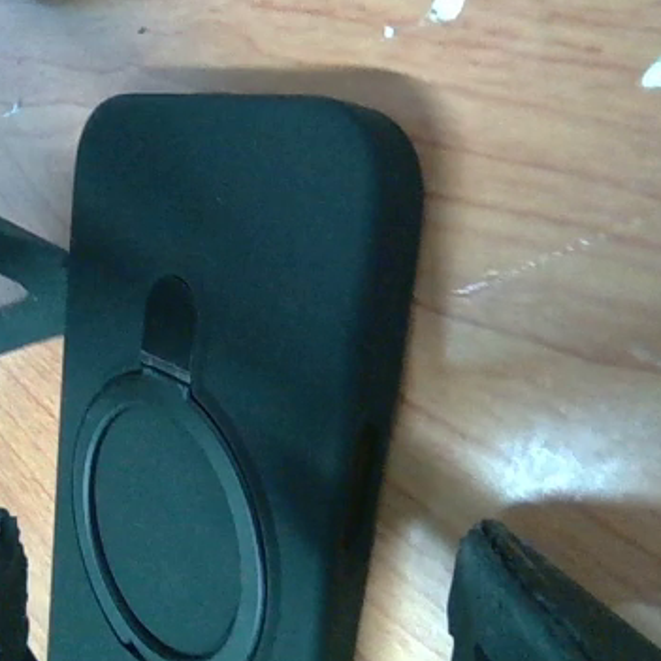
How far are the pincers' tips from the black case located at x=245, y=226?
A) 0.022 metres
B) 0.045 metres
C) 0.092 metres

B

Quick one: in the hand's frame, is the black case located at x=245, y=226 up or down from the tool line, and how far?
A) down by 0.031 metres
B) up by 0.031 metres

B

